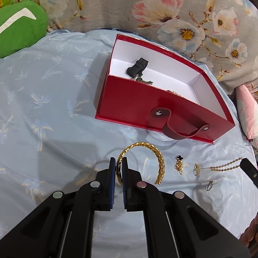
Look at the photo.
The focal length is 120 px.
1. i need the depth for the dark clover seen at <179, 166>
The depth is 21.4 centimetres.
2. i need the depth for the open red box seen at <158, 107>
The depth is 18.9 centimetres.
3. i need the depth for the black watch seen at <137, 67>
The depth is 30.6 centimetres.
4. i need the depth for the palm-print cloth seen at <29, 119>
The depth is 16.1 centimetres.
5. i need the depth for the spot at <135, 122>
The depth is 22.6 centimetres.
